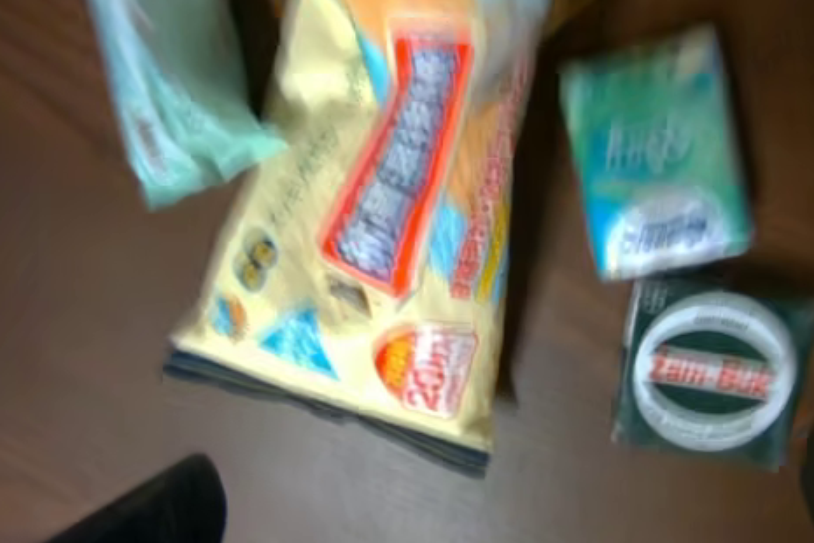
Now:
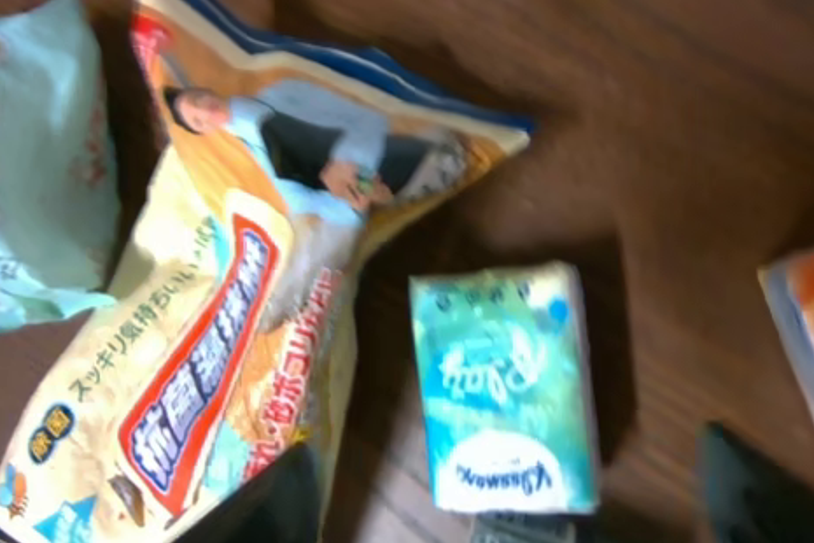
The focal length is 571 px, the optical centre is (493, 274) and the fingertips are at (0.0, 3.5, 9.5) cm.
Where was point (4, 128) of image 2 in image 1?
out of view
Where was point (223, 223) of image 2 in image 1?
[384, 51]
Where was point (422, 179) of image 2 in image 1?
out of view
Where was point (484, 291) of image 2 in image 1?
[634, 75]
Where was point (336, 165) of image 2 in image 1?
out of view
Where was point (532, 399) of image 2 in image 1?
[686, 165]
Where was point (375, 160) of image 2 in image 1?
out of view
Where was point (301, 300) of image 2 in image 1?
[507, 81]
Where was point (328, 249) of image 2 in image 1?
[526, 30]
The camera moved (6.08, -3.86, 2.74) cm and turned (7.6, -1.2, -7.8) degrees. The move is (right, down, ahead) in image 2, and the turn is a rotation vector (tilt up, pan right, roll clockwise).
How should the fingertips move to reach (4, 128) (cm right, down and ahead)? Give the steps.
In image 1: out of view, so can't triangulate
Depth ~ 18.4 cm
Right of the camera ~ -16.0 cm
Down from the camera ~ -4.8 cm
Offset = (right, down, depth) - fingertips = (-16.0, -4.8, 18.4) - (0.0, 3.5, 9.5) = (-16.0, -8.3, 8.9) cm
Between the fingers? no
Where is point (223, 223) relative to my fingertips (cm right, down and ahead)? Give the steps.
In image 1: (384, 51)
Lens distortion: small
Without the rotation = (384, 51) rotated by (-7.6, 1.2, 7.8) degrees = (425, 124)
Parallax in x = 425 - 223 = 202 px
Pixels from centre = 425 - 493 = -68 px
Depth = (focal length * move right - pixels from centre * move ahead) / parallax = (571 * 6.08 - (-68) * 2.74) / 202 = (3471.68 - (-186.32)) / 202 = 3658 / 202 = 18.1 cm
Right of the camera = (x - centre x) * depth / focal length = (223 - 493) * 18.1 / 571 = -8.6 cm
Down from the camera = (y - centre y) * depth / focal length = (223 - 274) * 18.1 / 571 = -1.6 cm
Offset = (right, down, depth) - fingertips = (-8.6, -1.6, 18.1) - (0.0, 3.5, 9.5) = (-8.6, -5.1, 8.6) cm
Between the fingers? no
